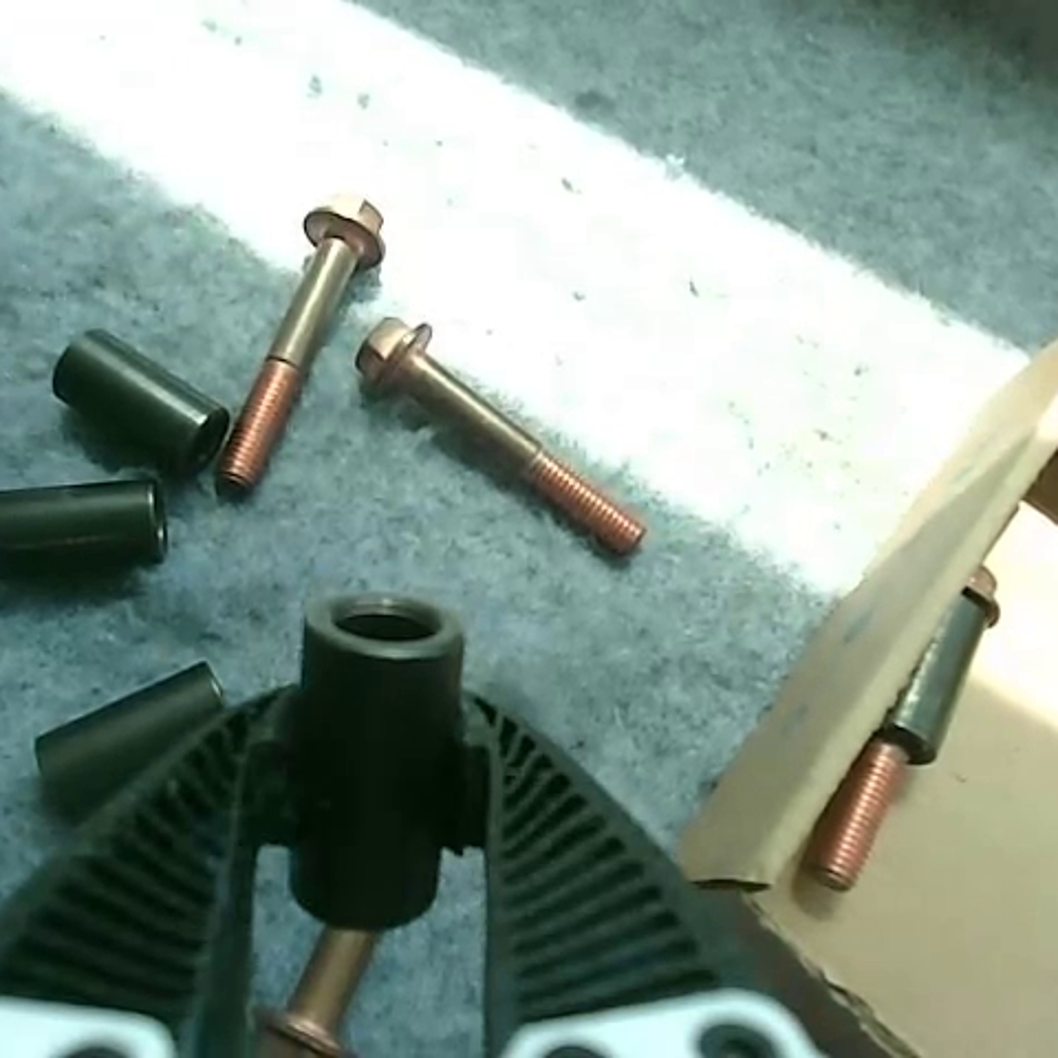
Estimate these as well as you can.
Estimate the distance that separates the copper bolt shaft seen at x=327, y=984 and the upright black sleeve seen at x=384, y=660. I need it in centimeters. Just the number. 9.0
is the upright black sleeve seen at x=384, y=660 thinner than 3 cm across Yes
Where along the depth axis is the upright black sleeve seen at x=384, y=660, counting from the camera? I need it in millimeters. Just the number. 112
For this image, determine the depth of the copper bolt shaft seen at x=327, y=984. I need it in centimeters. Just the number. 17.4
